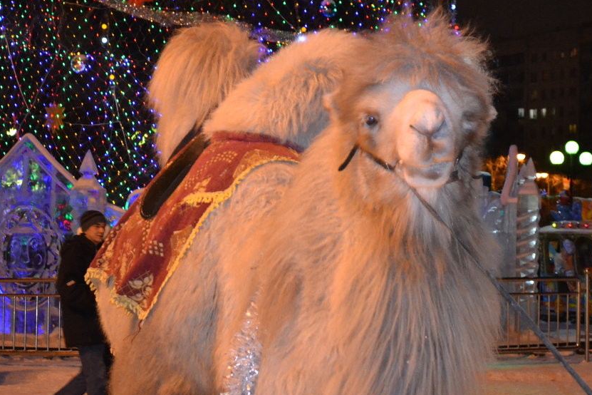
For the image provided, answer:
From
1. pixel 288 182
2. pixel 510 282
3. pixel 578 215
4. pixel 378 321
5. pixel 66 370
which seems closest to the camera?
pixel 378 321

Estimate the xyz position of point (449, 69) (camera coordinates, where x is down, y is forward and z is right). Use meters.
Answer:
(-0.34, 2.56, 0.41)

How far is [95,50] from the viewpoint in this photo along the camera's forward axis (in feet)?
37.2

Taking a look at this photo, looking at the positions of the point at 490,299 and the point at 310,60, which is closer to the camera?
the point at 490,299

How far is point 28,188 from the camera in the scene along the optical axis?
1223 centimetres

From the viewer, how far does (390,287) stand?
98.8 inches

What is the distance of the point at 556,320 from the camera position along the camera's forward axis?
14.3m

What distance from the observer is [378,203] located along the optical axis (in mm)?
2521

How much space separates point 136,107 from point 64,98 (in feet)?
3.44

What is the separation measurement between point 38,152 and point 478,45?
10.00m

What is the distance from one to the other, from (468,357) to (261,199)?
2.88 ft

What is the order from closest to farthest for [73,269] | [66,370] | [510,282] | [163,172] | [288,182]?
[288,182], [163,172], [73,269], [66,370], [510,282]

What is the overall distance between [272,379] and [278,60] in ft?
4.39

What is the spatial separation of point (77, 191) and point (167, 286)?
8.81 m

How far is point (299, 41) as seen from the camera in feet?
12.2

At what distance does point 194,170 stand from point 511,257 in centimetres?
1070

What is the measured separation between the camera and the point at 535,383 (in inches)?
375

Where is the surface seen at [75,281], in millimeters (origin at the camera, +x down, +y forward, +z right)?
(648, 7228, -1696)

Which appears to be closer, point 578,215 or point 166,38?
point 166,38

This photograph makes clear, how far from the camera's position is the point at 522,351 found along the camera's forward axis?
1139 centimetres

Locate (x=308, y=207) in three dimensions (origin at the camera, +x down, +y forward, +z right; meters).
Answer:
(0.03, 2.77, 0.04)

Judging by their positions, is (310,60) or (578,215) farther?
(578,215)

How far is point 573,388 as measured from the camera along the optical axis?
9274 millimetres
